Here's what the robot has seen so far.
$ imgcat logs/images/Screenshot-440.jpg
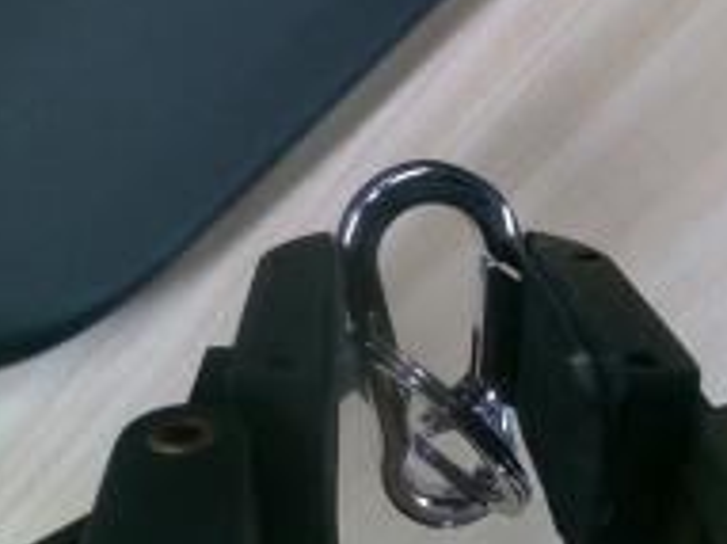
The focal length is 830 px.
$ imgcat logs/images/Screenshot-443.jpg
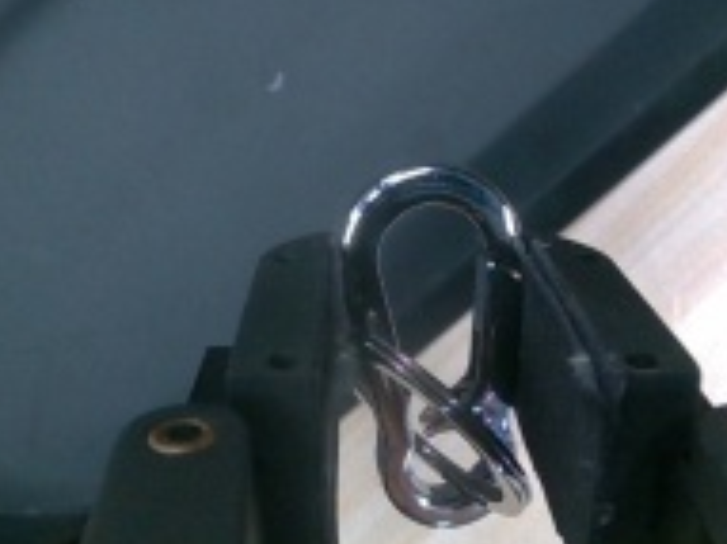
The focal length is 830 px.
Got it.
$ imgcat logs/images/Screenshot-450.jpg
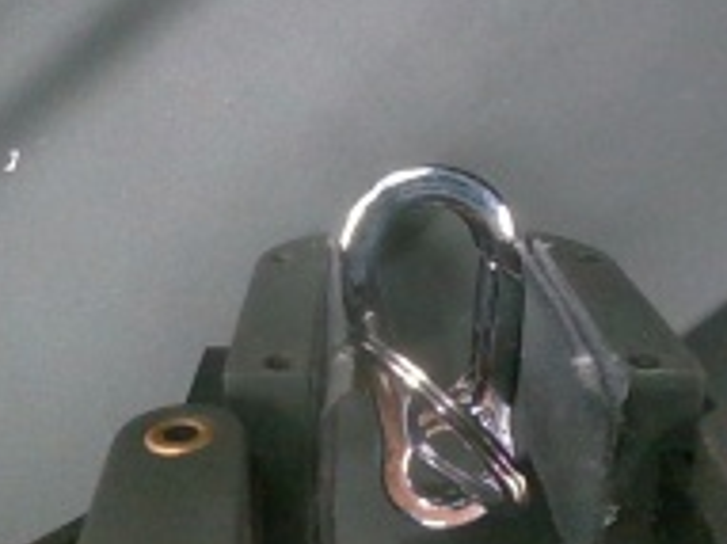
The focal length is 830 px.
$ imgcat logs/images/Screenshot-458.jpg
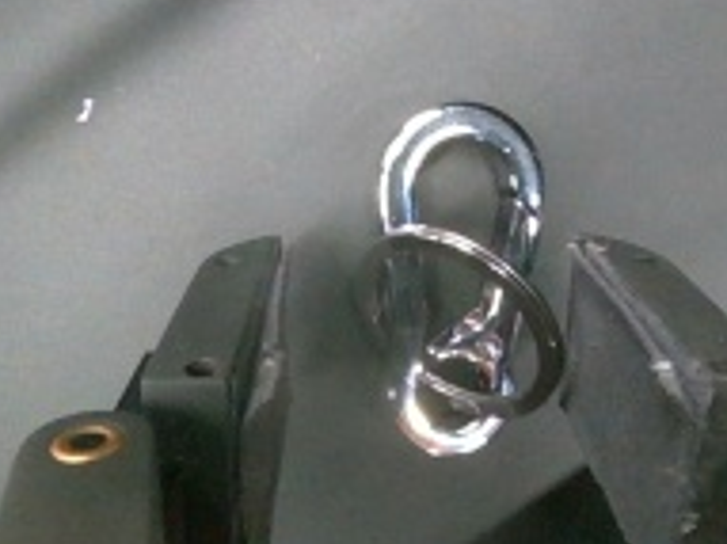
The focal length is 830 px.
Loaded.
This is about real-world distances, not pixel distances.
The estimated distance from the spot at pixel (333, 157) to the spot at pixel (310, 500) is 5.2 cm.
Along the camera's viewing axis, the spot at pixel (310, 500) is 12.6 cm out.
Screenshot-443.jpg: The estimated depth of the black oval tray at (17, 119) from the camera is 17.8 cm.
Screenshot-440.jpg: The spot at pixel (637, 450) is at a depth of 7.6 cm.
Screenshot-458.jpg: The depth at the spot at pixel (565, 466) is 12.4 cm.
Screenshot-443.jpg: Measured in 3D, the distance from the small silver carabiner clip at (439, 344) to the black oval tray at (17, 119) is 10.6 cm.
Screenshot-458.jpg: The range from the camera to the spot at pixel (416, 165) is 11.9 cm.
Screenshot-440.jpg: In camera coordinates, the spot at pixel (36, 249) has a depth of 18.8 cm.
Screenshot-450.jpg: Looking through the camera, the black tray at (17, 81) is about 12.4 cm away.
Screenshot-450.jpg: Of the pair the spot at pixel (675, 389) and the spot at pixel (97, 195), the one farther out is the spot at pixel (97, 195).
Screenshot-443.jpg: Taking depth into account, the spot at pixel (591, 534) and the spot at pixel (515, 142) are 11.6 cm apart.
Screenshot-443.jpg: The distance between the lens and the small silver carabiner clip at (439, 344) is 18.8 cm.
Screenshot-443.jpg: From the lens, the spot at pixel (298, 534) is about 7.7 cm away.
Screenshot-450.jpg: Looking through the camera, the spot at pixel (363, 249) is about 10.2 cm away.
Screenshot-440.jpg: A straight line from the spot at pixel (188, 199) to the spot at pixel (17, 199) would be 3.9 cm long.
